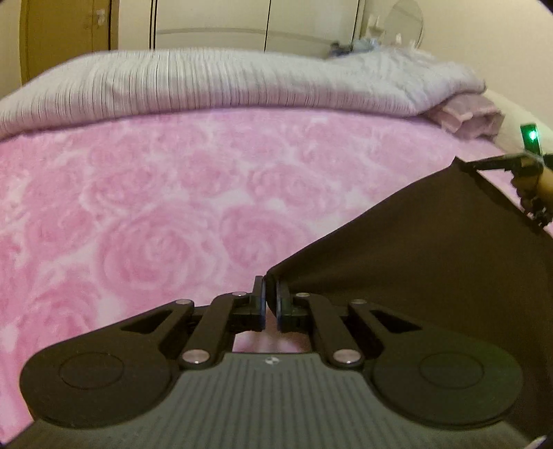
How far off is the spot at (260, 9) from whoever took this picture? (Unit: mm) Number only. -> 1147
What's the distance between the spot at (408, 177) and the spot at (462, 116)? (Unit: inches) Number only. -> 23.5
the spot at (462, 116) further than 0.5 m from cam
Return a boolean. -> true
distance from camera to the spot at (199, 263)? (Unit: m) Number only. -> 0.207
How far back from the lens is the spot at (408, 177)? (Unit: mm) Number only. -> 388
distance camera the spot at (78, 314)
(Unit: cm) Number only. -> 14.5
